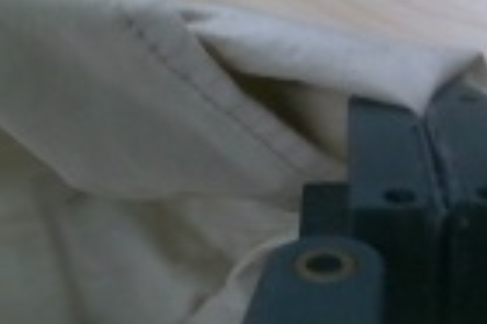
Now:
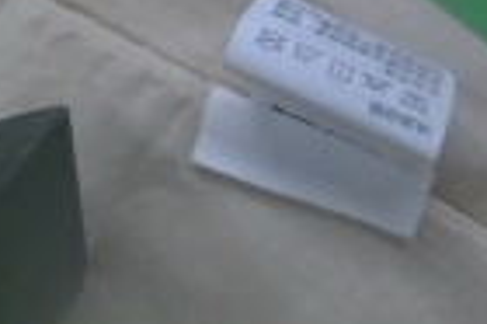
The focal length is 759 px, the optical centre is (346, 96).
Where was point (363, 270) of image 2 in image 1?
out of view
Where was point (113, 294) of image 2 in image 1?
out of view
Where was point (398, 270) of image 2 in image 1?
out of view
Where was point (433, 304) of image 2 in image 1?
out of view
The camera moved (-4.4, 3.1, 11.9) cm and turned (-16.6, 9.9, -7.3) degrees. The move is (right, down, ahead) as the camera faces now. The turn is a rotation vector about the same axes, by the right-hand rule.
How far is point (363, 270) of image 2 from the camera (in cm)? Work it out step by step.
Match in image 1: out of view, so can't triangulate
Estimated depth ≈ 9.3 cm
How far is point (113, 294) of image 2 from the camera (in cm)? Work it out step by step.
Match in image 1: out of view, so can't triangulate
Estimated depth ≈ 9.2 cm
